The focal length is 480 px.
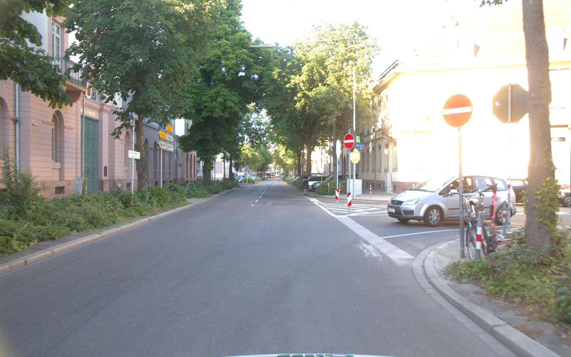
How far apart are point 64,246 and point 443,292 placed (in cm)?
796

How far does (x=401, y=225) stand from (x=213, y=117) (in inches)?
1015

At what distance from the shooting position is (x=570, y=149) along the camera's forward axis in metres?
30.2

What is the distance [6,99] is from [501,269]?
2081 centimetres

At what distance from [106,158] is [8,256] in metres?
24.1

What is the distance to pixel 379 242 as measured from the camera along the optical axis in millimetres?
10650

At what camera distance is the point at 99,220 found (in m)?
13.5

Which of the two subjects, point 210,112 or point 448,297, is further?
point 210,112

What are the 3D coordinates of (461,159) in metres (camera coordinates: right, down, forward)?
(11.51, -1.02, 32.26)

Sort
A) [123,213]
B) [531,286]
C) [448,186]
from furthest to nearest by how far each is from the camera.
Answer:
[123,213] → [448,186] → [531,286]

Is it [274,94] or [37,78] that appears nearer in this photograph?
[37,78]

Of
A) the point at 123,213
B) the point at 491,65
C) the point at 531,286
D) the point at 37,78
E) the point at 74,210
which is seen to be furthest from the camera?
the point at 491,65

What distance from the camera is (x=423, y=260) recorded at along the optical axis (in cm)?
855

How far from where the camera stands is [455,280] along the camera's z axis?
6.92m

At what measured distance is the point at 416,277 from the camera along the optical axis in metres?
7.14

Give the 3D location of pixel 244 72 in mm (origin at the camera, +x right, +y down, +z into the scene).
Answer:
(-3332, -7245, 35362)

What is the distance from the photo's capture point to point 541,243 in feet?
20.9

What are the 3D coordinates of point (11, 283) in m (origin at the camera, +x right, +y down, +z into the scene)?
(-4.22, 1.55, 7.27)

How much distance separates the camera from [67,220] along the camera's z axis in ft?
40.7

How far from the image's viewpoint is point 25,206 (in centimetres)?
1325

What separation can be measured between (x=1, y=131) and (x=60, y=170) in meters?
4.37

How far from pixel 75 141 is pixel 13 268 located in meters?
19.2

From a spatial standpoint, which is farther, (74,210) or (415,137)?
(415,137)
